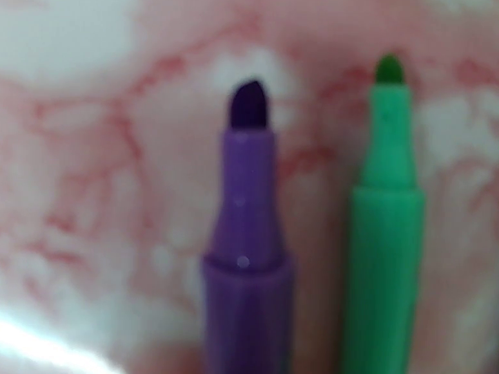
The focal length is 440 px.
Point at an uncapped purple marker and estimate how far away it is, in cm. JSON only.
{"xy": [247, 314], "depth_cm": 5.8}
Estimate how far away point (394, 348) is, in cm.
8.1
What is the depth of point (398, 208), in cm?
7.5
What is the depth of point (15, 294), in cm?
8.6
